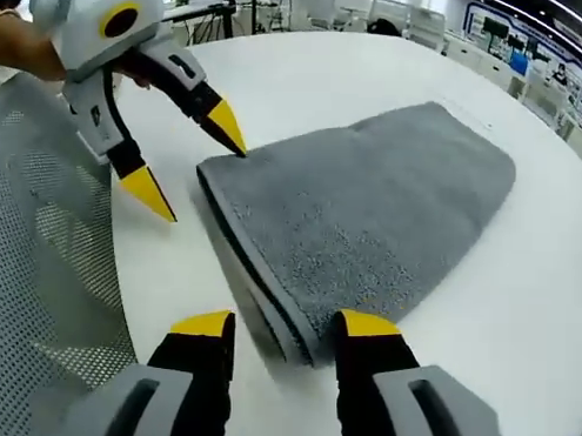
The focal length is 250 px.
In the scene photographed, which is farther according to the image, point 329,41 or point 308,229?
point 329,41

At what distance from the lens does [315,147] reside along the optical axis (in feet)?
0.70

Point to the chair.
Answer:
(6, 281)

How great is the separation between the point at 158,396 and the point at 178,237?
0.14 metres

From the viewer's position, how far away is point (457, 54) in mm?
1755

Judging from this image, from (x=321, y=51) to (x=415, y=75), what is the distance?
0.23m

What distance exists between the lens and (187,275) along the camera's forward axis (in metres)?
0.15

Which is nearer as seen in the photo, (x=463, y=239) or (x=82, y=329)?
(x=82, y=329)

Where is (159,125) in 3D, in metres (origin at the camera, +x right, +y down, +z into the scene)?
(-0.167, -0.117, 0.269)

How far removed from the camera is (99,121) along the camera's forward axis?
11.9 centimetres

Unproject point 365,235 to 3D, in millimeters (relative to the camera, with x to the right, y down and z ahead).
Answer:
(49, 12, 159)

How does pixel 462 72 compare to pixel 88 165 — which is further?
pixel 462 72

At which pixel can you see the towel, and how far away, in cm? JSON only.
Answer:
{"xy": [382, 205], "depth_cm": 17.8}

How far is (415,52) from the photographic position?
2.202 feet

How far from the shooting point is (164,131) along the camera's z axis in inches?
10.26

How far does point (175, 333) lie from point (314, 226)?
0.11m

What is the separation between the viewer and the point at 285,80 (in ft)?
1.18

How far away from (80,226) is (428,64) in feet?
2.88

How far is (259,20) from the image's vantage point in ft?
5.77
